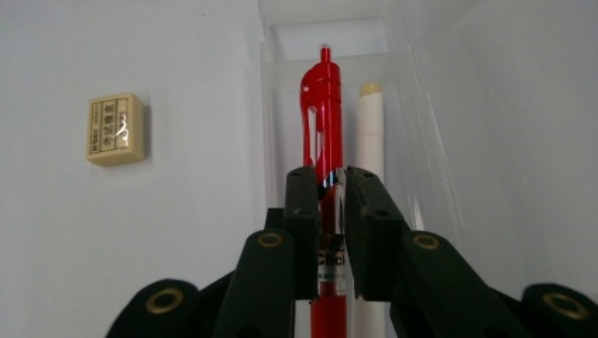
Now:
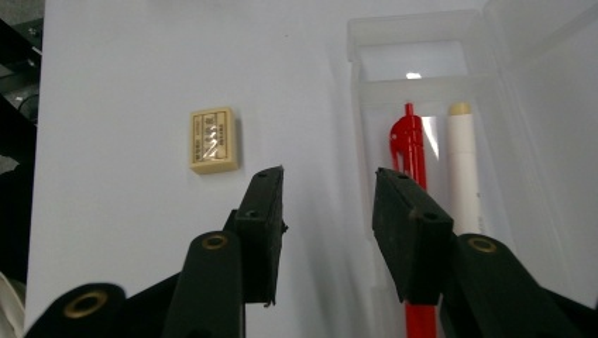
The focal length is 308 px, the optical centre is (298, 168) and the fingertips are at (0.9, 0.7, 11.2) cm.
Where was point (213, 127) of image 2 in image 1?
[113, 115]
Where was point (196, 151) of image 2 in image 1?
[94, 141]
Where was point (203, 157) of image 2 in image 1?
[101, 147]
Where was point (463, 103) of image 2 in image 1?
[373, 83]
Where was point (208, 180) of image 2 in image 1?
[112, 173]
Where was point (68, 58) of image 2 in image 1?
out of view
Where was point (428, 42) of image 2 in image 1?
[349, 20]
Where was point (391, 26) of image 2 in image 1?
[309, 2]
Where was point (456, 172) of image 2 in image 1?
[362, 155]
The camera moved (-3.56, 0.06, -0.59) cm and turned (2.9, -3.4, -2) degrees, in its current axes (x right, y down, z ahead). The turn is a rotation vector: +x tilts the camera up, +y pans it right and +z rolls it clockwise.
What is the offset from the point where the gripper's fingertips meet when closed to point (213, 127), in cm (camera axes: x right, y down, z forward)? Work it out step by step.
In image 1: (113, 115)
Lens distortion: small
With the camera's turn undone = (113, 115) rotated by (-2.9, 3.4, 2) degrees = (140, 127)
Parallax in x = 140 − 213 = -73 px
Pixels from centre = 140 − 298 = -158 px
Depth = (focal length × move right − pixels from centre × move ahead) ÷ parallax = (308 × (-3.56) − (-158) × (-0.59)) ÷ (-73) = (-1096.48 − 93.22) ÷ (-73) = -1189.7 ÷ (-73) = 16.3 cm
Right of the camera = (x − centre x) × depth ÷ focal length = (213 − 298) × 16.3 ÷ 308 = -4.5 cm
Down from the camera = (y − centre y) × depth ÷ focal length = (127 − 168) × 16.3 ÷ 308 = -2.2 cm
From the fingertips = (right, down, depth) − fingertips = (-4.5, -2.2, 16.3) − (0.9, 0.7, 11.2) = (-5.4, -2.9, 5.1) cm
Between the fingers? no
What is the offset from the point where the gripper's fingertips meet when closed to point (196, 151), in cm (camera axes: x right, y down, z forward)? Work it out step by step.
In image 1: (94, 141)
Lens distortion: small
With the camera's turn undone = (94, 141) rotated by (-2.9, 3.4, 2) degrees = (121, 151)
Parallax in x = 121 − 196 = -75 px
Pixels from centre = 121 − 298 = -177 px
Depth = (focal length × move right − pixels from centre × move ahead) ÷ parallax = (308 × (-3.56) − (-177) × (-0.59)) ÷ (-75) = (-1096.48 − 104.43) ÷ (-75) = -1200.91 ÷ (-75) = 16.0 cm
Right of the camera = (x − centre x) × depth ÷ focal length = (196 − 298) × 16.0 ÷ 308 = -5.3 cm
Down from the camera = (y − centre y) × depth ÷ focal length = (151 − 168) × 16.0 ÷ 308 = -0.9 cm
From the fingertips = (right, down, depth) − fingertips = (-5.3, -0.9, 16.0) − (0.9, 0.7, 11.2) = (-6.2, -1.6, 4.8) cm
Between the fingers? no
